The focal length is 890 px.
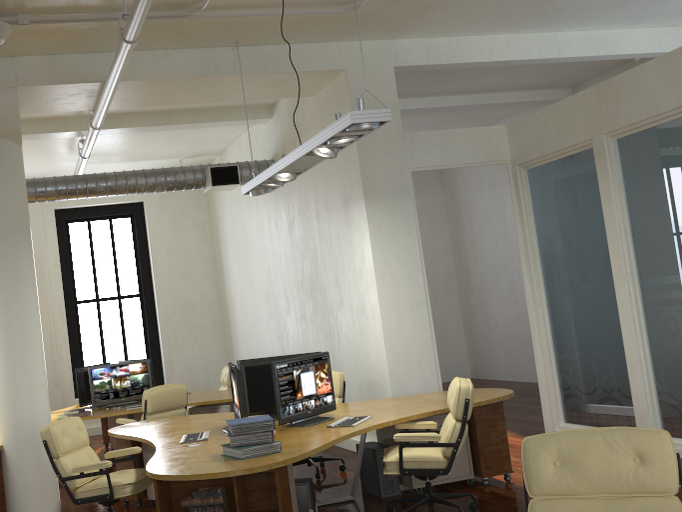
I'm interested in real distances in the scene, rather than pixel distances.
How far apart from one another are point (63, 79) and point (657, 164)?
550 cm

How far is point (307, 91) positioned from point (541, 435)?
6.80 metres

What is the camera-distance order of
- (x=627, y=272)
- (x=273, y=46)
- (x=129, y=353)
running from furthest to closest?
(x=129, y=353)
(x=273, y=46)
(x=627, y=272)

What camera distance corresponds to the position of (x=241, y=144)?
1349cm

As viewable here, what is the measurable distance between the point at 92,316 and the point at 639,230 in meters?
16.8

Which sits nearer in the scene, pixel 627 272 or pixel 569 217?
pixel 627 272

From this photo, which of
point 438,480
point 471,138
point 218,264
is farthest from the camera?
point 218,264

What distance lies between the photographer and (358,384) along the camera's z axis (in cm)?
1004

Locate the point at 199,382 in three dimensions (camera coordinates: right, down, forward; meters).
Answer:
(-2.51, 2.23, 15.46)

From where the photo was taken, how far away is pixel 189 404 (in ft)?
34.3

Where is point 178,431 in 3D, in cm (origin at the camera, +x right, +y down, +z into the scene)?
(-145, 157, 779)

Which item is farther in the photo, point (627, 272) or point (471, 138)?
point (471, 138)

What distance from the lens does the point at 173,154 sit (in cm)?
1415

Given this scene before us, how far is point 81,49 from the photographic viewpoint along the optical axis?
8.33m

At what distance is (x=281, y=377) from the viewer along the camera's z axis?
714 centimetres

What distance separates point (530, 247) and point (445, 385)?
707 cm

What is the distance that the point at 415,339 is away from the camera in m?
9.42

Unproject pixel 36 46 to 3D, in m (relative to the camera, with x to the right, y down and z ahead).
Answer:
(-2.86, -1.97, 8.04)

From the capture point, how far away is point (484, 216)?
16.3 metres

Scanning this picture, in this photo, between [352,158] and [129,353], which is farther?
[129,353]

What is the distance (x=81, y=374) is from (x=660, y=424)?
6820 mm

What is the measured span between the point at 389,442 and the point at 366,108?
3559mm

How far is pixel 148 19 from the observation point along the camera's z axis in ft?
25.2
